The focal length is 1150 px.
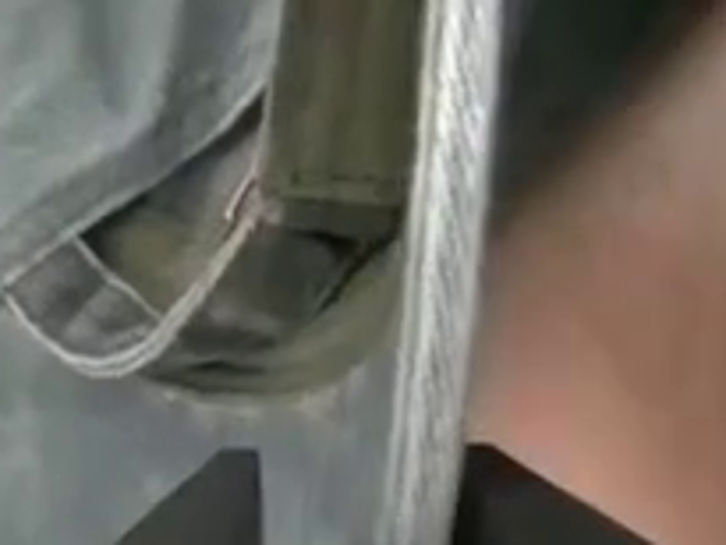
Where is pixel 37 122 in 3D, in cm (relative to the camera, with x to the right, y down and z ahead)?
(-4.5, -2.1, 15.3)

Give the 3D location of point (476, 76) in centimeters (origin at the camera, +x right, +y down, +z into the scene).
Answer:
(0.8, -1.4, 8.1)

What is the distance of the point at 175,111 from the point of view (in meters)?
0.153

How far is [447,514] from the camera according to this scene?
9.4 centimetres

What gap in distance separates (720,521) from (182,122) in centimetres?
9.3

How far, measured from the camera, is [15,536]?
172 mm

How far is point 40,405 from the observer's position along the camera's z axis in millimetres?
169

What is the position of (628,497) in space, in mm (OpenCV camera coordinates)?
(38, 33, 171)

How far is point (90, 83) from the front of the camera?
15.4cm

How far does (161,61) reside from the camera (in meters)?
0.154

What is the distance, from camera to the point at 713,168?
0.167 meters

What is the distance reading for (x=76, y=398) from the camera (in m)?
0.167

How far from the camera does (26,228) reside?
0.496 feet
